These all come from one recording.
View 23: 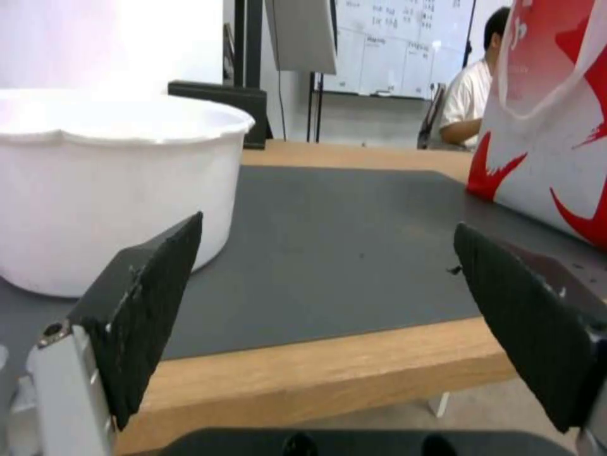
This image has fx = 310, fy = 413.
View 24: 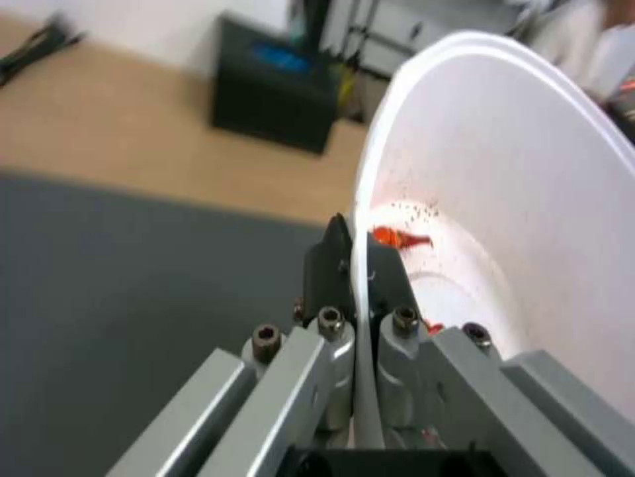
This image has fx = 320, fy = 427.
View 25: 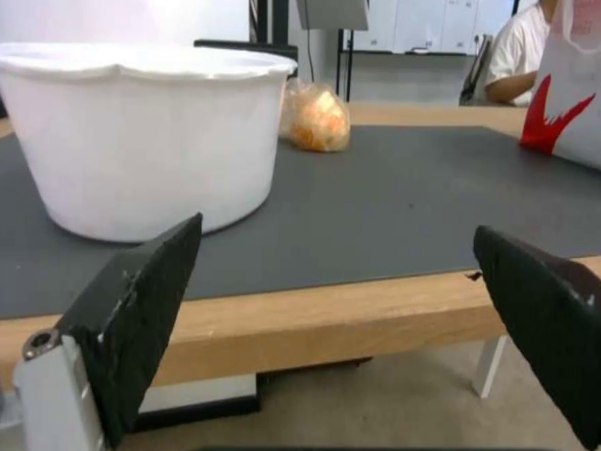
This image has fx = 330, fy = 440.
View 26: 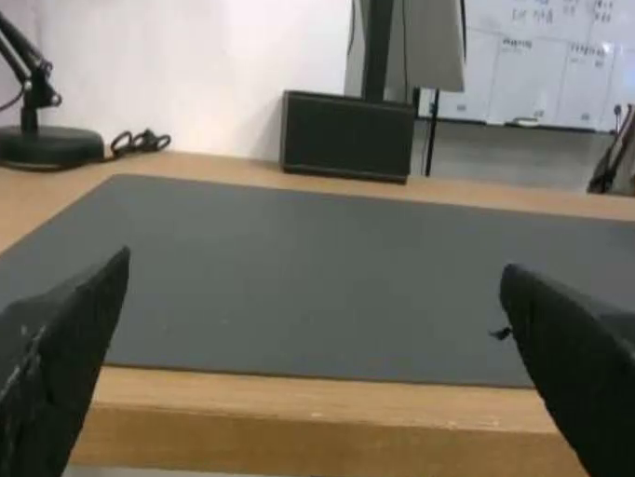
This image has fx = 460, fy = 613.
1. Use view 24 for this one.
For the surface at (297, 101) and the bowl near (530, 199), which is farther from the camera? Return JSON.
{"value": "surface at (297, 101)"}
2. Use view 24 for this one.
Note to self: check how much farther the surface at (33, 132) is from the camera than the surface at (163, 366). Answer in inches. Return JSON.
{"value_in": 3.5}
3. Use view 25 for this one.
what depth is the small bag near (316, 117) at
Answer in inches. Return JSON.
{"value_in": 17.6}
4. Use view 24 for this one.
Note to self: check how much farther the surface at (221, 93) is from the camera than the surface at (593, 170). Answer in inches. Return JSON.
{"value_in": 11.6}
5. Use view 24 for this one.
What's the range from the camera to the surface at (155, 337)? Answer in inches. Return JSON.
{"value_in": 13.0}
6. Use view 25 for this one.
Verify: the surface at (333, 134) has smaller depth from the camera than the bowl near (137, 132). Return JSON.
{"value": false}
